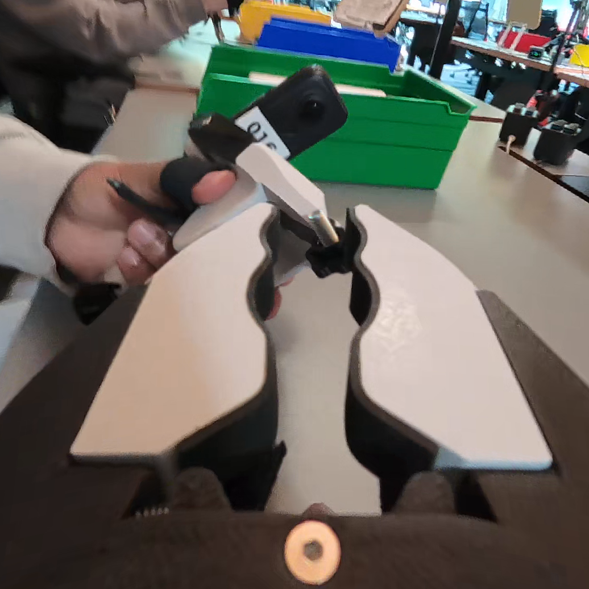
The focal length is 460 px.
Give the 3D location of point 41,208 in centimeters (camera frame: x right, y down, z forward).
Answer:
(-14.1, -5.0, 25.7)

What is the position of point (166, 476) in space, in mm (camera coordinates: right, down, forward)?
(-17, 24, 68)

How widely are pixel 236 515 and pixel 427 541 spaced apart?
0.022 meters

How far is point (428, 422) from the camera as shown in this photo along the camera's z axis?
7.2cm

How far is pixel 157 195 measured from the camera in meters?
0.225

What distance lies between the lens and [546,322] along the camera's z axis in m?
0.333

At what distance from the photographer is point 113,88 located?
100.0 cm

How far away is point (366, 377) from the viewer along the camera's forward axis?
7.8cm

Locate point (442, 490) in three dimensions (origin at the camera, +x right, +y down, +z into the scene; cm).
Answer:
(2.0, 2.5, 6.3)

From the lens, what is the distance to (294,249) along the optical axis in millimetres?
206

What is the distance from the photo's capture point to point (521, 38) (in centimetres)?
246.2

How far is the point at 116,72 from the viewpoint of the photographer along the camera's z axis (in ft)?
2.981

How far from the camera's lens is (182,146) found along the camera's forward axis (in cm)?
52.8
